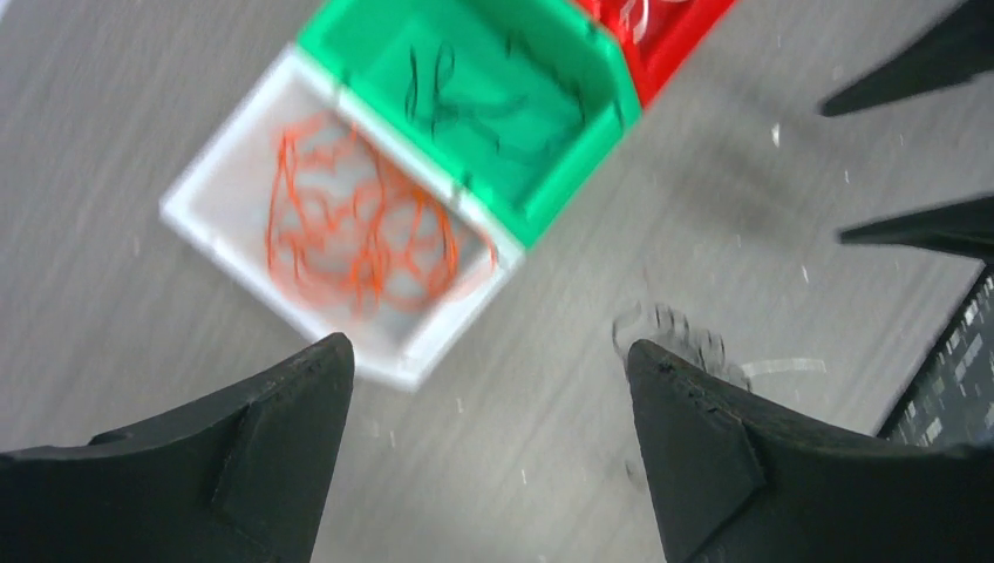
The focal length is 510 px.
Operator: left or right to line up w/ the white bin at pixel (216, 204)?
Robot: Left.
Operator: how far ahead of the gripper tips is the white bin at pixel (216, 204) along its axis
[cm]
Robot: The white bin at pixel (216, 204) is 14.3 centimeters ahead.
